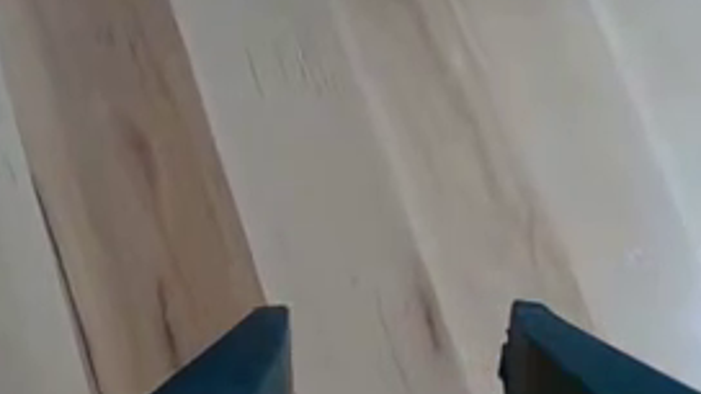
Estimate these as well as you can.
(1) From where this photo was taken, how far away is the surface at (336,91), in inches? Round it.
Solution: It's about 9 in away.
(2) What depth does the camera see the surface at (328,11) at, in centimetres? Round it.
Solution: Estimated at 23 cm.
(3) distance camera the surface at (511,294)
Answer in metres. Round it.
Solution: Its depth is about 0.22 m.
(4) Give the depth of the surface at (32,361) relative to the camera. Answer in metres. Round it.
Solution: About 0.17 m from the camera.
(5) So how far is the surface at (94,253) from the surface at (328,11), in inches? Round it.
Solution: Somewhere around 4 in.
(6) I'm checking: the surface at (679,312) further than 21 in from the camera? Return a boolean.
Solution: false
